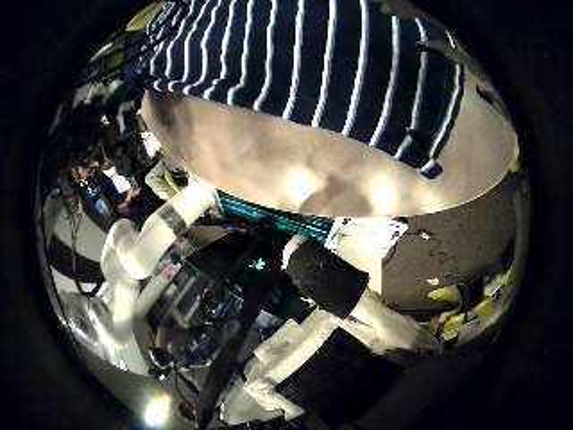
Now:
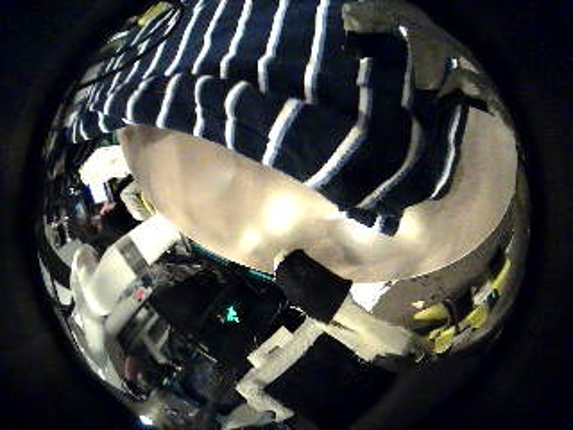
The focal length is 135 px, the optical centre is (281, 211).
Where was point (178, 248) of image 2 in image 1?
[211, 212]
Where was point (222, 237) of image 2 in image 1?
[258, 185]
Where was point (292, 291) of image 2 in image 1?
moved
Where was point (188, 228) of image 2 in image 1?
[228, 184]
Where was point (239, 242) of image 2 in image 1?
[270, 187]
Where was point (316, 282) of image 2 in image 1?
moved
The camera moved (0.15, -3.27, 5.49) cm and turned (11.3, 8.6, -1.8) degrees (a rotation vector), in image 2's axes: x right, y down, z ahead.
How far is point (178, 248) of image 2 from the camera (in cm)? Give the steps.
Same point in image 1: (211, 212)
Lens distortion: too large to triangulate
Estimated depth ~ 34.0 cm
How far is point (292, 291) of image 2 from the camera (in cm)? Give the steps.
Same point in image 1: it moved, so can't triangulate
Estimated depth ~ 10.0 cm
